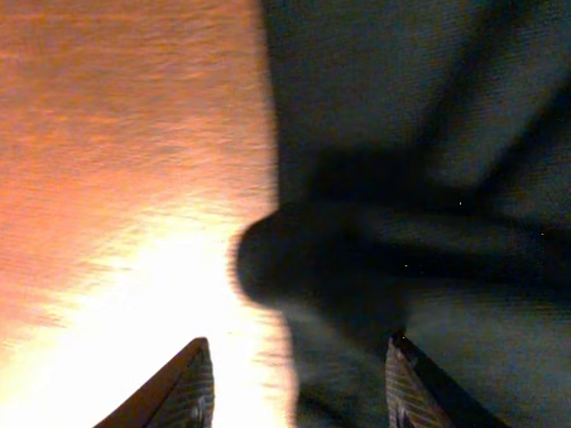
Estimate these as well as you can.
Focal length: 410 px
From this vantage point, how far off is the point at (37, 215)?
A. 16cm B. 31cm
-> A
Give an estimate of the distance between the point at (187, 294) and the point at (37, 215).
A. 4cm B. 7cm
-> B
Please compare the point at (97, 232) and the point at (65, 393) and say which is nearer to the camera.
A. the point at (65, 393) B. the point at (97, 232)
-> B
